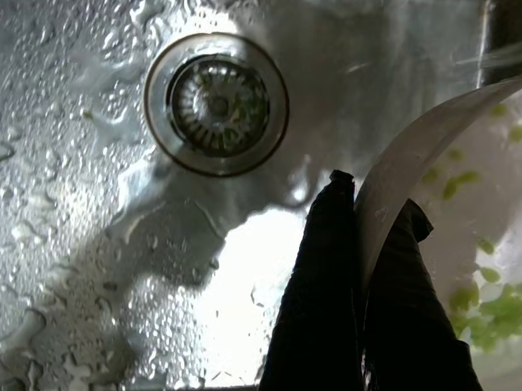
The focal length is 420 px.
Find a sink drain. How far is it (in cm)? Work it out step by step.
Pixel: (216, 98)
Edge pixels: (144, 105), (287, 105)
Size in the image = 287 - 144 = 143 px
Real size: about 11.5 cm
Depth = focal length * real size / size in the image = 420 * 11.5 / 143 = 33.8 cm
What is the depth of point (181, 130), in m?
0.34
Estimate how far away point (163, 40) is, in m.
0.32
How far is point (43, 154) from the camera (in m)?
0.33
